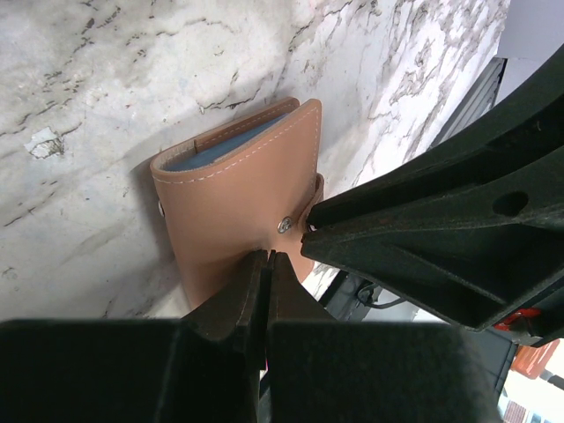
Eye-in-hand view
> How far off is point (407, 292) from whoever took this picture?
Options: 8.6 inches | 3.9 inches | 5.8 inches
5.8 inches
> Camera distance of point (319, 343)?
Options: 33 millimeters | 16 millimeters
33 millimeters
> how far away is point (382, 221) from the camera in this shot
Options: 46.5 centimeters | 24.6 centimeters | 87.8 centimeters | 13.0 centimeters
13.0 centimeters
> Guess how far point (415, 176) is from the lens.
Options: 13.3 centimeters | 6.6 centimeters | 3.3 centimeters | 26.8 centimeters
13.3 centimeters
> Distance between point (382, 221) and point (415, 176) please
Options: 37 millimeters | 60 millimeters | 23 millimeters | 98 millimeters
23 millimeters
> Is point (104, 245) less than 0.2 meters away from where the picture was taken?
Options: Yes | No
Yes
